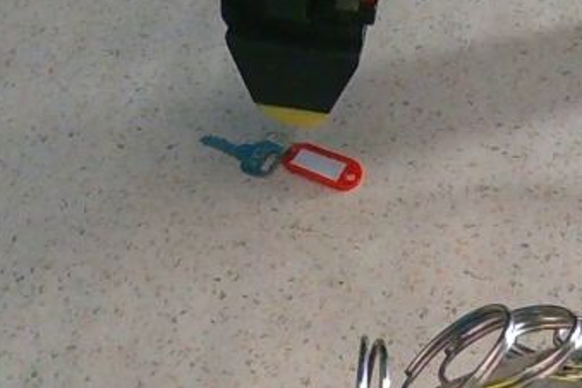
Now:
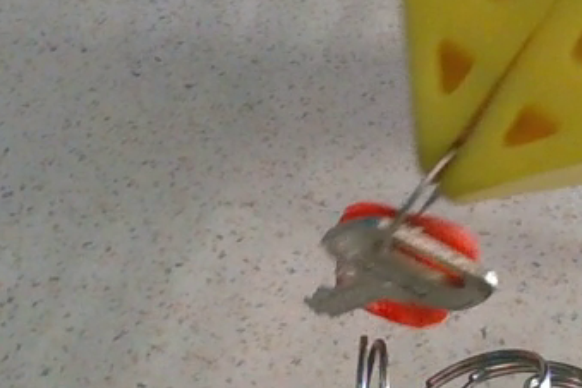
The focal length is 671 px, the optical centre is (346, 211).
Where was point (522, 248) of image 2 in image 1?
[509, 232]
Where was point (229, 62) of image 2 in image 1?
[204, 117]
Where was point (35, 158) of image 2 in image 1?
[40, 241]
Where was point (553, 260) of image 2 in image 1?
[541, 237]
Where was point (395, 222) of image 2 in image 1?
moved
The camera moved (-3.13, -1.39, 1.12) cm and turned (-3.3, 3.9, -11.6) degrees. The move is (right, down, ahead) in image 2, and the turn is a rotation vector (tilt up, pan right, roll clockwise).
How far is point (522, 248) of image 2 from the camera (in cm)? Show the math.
Match in image 1: (509, 232)
Lens distortion: small
Corrected for the turn = (509, 232) rotated by (3.3, -3.9, 11.6) degrees = (458, 221)
Disparity in x = 458 - 522 = -64 px
Pixels from centre = 458 - 346 = 112 px
Depth = (focal length * move right - pixels from centre * move ahead) / disparity = (671 * (-3.13) - 112 * 1.12) / (-64) = (-2100.23 - 125.44) / (-64) = -2225.67 / (-64) = 34.8 cm
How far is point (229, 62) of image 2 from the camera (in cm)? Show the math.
Match in image 1: (204, 117)
Lens distortion: small
Corrected for the turn = (204, 117) rotated by (3.3, -3.9, 11.6) degrees = (180, 43)
Disparity in x = 180 - 229 = -49 px
Pixels from centre = 180 - 346 = -166 px
Depth = (focal length * move right - pixels from centre * move ahead) / disparity = (671 * (-3.13) - (-166) * 1.12) / (-49) = (-2100.23 - (-185.92)) / (-49) = -1914.31 / (-49) = 39.1 cm
